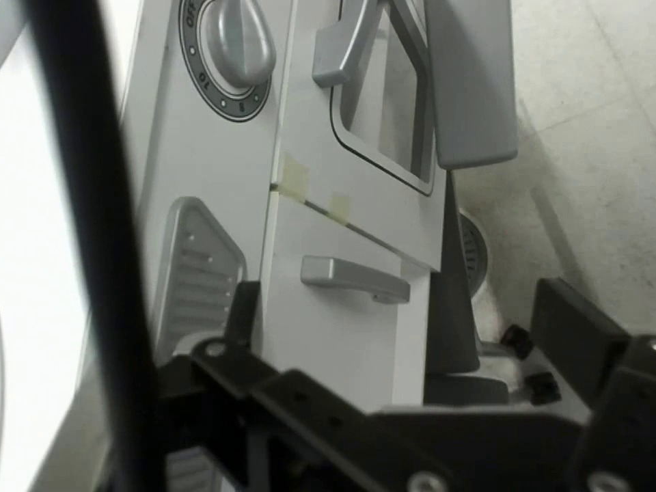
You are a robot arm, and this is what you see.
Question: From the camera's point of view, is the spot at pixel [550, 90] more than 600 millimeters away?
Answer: Yes

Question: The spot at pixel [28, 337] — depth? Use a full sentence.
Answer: In camera coordinates, the spot at pixel [28, 337] has a depth of 153 millimeters.

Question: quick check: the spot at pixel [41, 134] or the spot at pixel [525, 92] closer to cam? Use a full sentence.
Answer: Looking at the spot at pixel [41, 134] and the spot at pixel [525, 92], the camera sits closer to the spot at pixel [41, 134].

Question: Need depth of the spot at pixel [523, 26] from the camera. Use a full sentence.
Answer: The spot at pixel [523, 26] is at a depth of 1065 millimeters.

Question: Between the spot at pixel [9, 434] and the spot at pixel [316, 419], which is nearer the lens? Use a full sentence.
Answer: Between the spot at pixel [9, 434] and the spot at pixel [316, 419], the nearer to the camera turns out to be the spot at pixel [316, 419].

